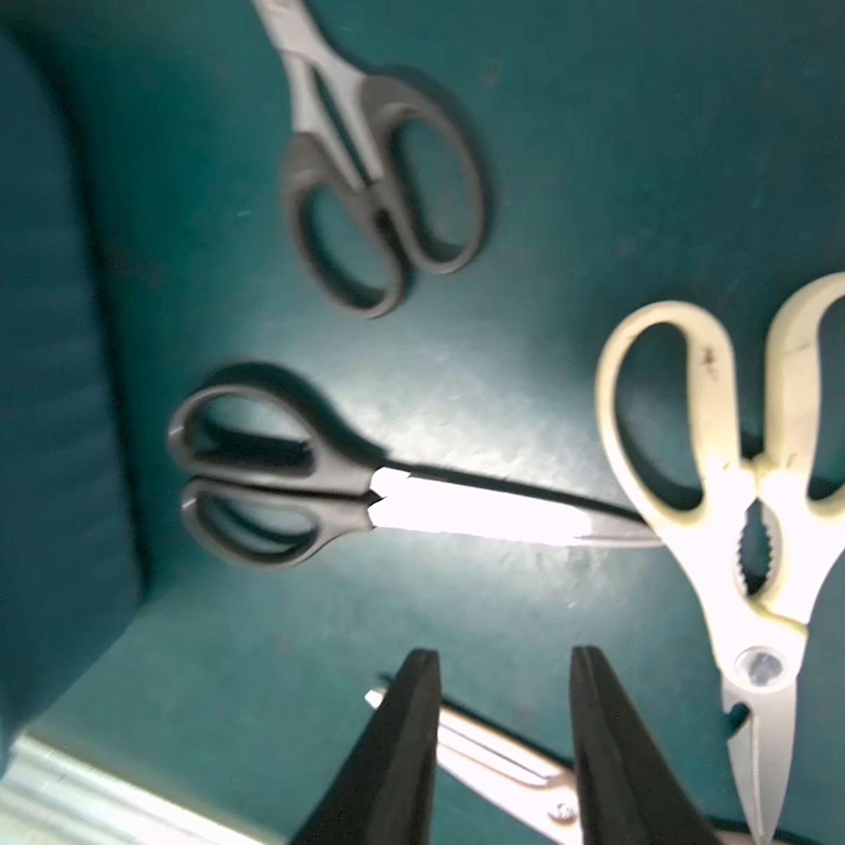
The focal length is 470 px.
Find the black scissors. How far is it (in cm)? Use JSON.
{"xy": [376, 101], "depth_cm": 13.1}
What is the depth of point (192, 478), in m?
0.18
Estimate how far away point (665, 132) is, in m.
0.12
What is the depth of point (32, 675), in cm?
14.7
